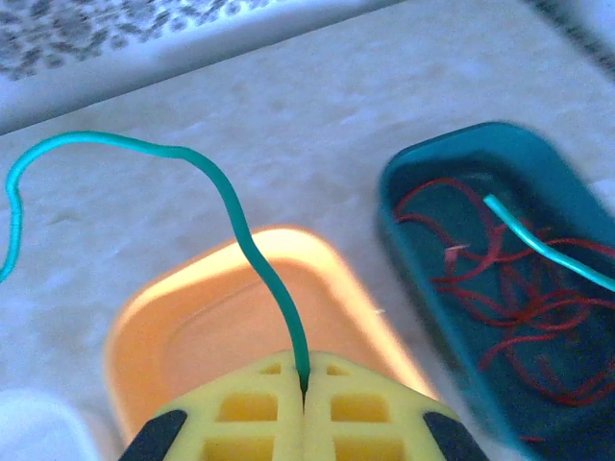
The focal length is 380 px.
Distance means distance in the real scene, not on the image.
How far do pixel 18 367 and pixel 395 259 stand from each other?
0.989ft

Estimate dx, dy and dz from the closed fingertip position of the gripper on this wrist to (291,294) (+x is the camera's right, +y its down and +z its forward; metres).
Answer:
(-0.008, 0.015, 0.211)

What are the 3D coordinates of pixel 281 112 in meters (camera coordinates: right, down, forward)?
(-0.020, -0.123, 0.385)

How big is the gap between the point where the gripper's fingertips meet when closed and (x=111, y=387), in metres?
0.172

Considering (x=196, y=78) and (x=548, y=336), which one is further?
(x=196, y=78)

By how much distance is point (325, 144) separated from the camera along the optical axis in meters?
0.373

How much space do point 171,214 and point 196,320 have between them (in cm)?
9.9

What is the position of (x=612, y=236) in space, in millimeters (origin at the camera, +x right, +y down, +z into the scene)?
(237, 2, 285)

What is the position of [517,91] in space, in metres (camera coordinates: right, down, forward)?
(0.241, -0.159, 0.418)

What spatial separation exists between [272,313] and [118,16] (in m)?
0.298

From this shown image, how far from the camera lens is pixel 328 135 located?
1.238ft

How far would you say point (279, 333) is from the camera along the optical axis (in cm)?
29.3

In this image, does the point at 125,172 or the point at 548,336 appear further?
the point at 125,172

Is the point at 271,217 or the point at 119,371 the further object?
the point at 271,217

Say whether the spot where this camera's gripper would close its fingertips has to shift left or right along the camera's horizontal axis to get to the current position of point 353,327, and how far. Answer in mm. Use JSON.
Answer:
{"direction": "right", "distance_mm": 39}

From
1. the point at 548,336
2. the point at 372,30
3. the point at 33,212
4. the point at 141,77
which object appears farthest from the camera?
the point at 372,30

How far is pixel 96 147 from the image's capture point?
14.01 inches

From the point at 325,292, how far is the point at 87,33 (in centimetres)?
31.1

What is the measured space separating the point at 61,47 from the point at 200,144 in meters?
0.145

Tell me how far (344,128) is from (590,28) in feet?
1.313

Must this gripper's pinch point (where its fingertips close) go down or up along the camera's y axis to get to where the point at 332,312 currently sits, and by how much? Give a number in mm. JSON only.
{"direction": "down", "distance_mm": 28}

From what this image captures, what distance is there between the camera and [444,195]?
0.350m

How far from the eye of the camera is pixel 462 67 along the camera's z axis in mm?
427

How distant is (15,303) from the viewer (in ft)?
0.966

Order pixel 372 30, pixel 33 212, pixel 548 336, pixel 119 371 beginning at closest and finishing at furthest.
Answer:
pixel 119 371, pixel 548 336, pixel 33 212, pixel 372 30

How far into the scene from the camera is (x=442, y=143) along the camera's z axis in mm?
309

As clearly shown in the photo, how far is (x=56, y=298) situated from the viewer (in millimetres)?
298
